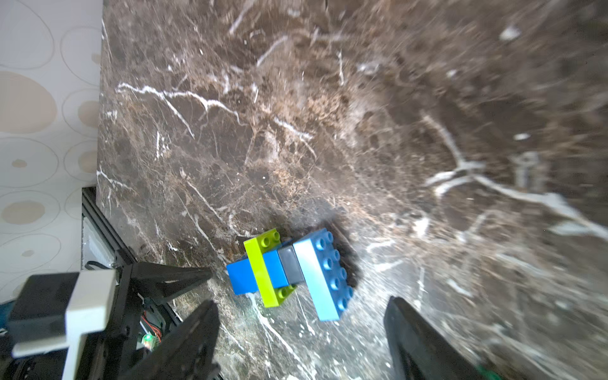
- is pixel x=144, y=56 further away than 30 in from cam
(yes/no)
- No.
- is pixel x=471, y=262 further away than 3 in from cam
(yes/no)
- Yes.
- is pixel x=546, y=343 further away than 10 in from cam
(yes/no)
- No.
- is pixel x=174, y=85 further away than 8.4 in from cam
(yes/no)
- Yes.
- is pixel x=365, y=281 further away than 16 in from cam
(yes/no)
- No.
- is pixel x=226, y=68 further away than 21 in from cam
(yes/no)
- No.
